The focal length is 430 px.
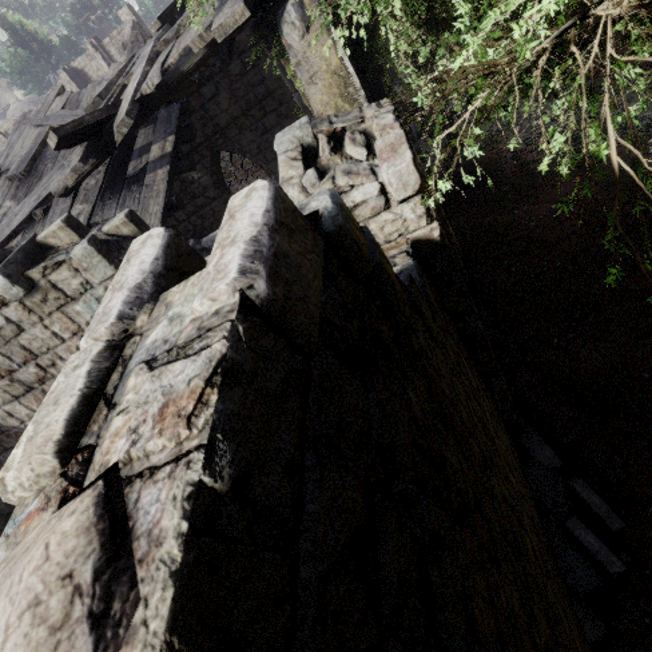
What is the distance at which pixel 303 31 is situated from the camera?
18.9 feet

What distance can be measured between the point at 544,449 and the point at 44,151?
13270 millimetres

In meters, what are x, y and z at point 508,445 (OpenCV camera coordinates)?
(2.44, 1.61, 5.64)

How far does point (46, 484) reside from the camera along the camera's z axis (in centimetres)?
110

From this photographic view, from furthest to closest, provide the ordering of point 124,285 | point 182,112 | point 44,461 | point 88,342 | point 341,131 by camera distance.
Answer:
point 182,112 > point 341,131 > point 124,285 > point 88,342 > point 44,461

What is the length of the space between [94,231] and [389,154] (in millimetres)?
3742

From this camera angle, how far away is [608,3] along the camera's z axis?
8.78 ft

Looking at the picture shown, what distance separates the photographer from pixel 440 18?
5516 mm

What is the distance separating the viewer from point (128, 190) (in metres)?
9.00

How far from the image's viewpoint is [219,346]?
1.06m

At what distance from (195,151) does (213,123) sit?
44.7 inches

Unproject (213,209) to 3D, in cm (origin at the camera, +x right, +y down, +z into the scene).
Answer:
(-397, -410, 1526)

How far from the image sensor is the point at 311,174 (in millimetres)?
4274

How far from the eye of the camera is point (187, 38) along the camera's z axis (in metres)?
6.83

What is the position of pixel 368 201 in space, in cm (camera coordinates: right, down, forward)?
(40, -118, 409)

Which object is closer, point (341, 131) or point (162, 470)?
point (162, 470)

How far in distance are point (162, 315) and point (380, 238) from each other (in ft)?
10.9

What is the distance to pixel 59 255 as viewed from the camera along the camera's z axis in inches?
206

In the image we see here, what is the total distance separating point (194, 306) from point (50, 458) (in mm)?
529

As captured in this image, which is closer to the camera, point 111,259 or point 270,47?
point 111,259

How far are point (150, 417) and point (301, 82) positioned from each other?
652 cm

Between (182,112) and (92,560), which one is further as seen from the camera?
(182,112)

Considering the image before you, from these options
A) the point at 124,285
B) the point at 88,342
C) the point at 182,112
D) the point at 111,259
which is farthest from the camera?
the point at 182,112
